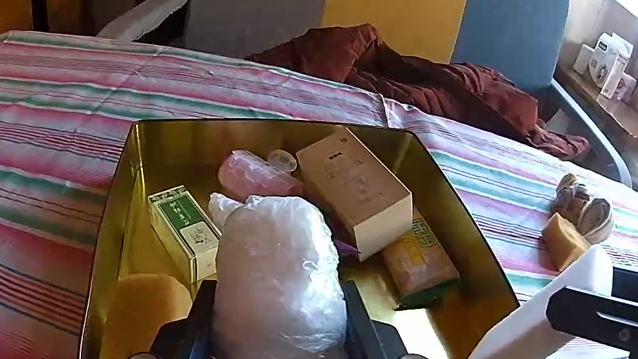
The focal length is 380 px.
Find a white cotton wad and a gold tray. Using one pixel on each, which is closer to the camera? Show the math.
White cotton wad: pixel (280, 314), depth ≈ 9.2 cm
Gold tray: pixel (163, 155), depth ≈ 34.7 cm
Comparison: 9.2 < 34.7
Closer to the camera: white cotton wad
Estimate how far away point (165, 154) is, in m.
0.346
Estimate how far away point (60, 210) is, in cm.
29.7
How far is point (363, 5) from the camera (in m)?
0.915
